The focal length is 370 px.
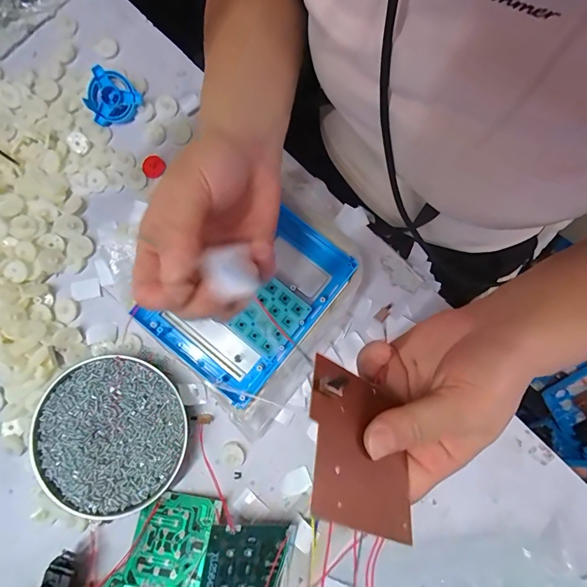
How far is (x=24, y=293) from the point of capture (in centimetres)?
35.1

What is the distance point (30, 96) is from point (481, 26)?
436mm

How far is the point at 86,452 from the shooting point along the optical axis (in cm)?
31.8

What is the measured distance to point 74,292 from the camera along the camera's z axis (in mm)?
367

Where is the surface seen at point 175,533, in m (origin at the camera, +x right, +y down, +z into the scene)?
(-0.104, 0.211, 0.321)

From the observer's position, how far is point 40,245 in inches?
14.30

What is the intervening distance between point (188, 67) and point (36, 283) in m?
0.278

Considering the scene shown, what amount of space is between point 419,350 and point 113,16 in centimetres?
47.7

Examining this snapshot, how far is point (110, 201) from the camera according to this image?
379 millimetres

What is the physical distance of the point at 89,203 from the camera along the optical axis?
1.240 ft

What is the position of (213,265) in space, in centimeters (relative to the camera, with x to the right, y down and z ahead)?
(-3.9, -1.4, 17.7)

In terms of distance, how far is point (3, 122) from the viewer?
38.9 centimetres

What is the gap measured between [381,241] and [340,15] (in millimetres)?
194

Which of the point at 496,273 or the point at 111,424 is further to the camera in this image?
the point at 496,273

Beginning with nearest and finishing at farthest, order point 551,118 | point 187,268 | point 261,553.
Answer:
point 187,268, point 551,118, point 261,553

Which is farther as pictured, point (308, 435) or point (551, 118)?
point (308, 435)

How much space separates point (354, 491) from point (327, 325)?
171mm

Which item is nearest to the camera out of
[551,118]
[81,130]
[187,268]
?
[187,268]

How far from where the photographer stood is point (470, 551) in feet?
1.070

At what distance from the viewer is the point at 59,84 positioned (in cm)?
39.6

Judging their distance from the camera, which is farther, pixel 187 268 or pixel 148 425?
pixel 148 425

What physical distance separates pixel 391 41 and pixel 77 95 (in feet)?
1.136

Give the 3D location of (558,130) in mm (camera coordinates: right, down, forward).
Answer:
(143, -88, 197)
